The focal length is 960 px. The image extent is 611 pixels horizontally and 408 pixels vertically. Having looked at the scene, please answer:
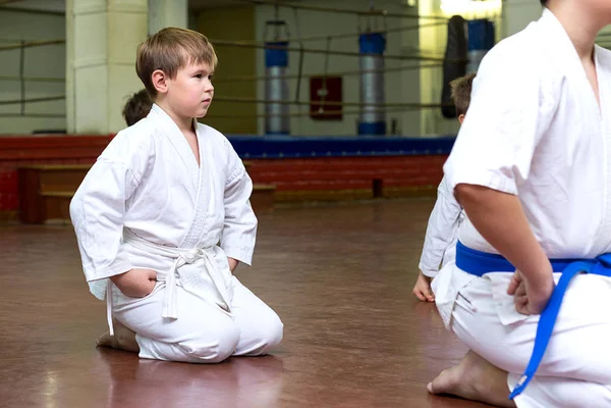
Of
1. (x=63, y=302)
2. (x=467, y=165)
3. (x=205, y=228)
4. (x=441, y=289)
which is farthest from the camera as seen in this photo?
(x=63, y=302)

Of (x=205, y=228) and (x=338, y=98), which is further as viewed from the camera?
(x=338, y=98)

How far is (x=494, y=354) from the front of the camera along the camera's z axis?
5.50ft

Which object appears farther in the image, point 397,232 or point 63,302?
point 397,232

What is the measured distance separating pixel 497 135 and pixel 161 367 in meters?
1.12

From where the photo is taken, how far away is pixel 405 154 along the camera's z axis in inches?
386

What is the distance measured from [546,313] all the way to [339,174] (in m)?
7.68

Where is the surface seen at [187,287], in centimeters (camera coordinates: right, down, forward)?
(-29, 20, 237)

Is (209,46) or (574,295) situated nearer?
(574,295)

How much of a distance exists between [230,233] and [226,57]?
14743mm

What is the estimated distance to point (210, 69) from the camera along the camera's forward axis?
245 cm

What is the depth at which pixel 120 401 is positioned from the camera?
1.91m

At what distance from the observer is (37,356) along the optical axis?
2.38 metres

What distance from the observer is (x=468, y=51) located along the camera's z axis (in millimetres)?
10250

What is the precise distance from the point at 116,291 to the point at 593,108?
1291mm

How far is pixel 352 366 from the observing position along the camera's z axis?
2215 mm

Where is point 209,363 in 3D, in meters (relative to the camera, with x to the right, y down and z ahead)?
(-0.23, 0.38, 2.31)

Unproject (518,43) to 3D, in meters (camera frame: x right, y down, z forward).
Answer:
(0.35, -0.26, 1.57)

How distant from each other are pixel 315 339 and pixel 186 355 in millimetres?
405

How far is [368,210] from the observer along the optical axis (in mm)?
7855

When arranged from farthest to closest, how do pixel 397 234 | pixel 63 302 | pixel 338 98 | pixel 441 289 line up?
pixel 338 98 > pixel 397 234 > pixel 63 302 > pixel 441 289

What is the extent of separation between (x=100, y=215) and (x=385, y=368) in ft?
2.47

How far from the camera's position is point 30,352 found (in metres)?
2.42
